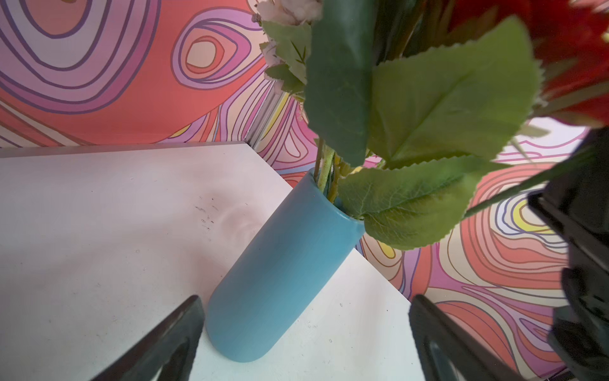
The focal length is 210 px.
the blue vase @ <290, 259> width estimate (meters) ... 0.081
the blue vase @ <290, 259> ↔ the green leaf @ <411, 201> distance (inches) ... 4.2
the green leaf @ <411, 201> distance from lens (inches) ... 5.1
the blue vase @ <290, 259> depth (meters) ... 0.184
